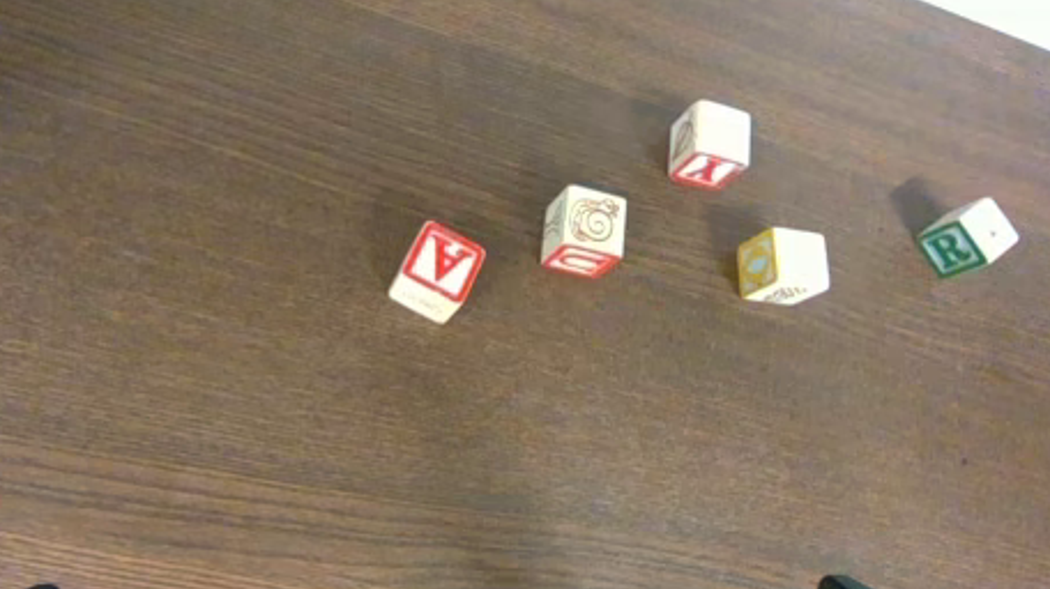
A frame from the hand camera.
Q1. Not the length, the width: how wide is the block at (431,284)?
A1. roughly 31 mm

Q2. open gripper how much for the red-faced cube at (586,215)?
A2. roughly 38 mm

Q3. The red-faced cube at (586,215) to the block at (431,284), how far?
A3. roughly 85 mm

